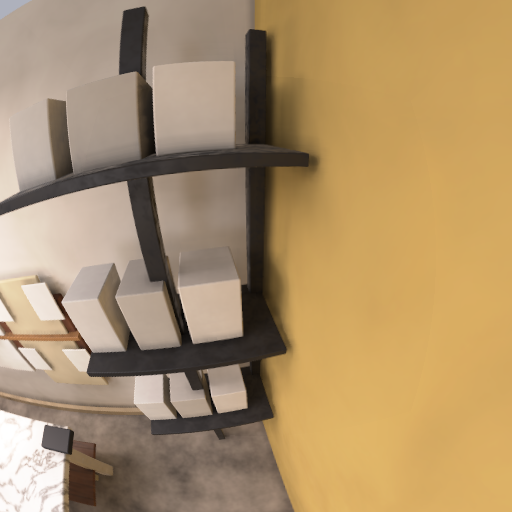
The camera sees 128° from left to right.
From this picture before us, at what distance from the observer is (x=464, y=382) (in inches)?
5.23

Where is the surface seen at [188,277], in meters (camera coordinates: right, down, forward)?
(-0.170, 0.054, 0.558)

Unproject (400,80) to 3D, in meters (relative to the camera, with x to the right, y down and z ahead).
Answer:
(0.157, -0.191, 0.162)

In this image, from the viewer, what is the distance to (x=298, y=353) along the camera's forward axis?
1.954ft

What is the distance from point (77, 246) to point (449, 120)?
1.112 meters

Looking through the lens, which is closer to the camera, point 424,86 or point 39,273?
point 424,86

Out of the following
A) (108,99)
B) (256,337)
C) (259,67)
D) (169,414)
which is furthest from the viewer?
(169,414)

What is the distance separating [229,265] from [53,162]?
498 mm

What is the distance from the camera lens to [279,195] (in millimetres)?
594

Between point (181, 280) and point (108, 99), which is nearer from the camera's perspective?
point (108, 99)

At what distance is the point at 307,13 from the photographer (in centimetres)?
25.5

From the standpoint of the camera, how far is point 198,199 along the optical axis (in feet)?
2.666

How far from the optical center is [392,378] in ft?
0.794

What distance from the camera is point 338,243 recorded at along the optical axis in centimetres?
35.8

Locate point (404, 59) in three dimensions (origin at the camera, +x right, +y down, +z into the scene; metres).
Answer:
(0.159, -0.210, 0.143)

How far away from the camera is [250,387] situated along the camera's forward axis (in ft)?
3.543

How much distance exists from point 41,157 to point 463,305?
0.682 metres

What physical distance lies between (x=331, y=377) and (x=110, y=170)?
0.559m

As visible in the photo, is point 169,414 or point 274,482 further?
point 274,482

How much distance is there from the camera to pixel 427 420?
0.169 metres

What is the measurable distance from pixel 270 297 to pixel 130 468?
1755 millimetres

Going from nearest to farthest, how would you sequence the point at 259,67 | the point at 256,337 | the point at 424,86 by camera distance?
the point at 424,86, the point at 259,67, the point at 256,337

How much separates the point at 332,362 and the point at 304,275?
0.201 meters
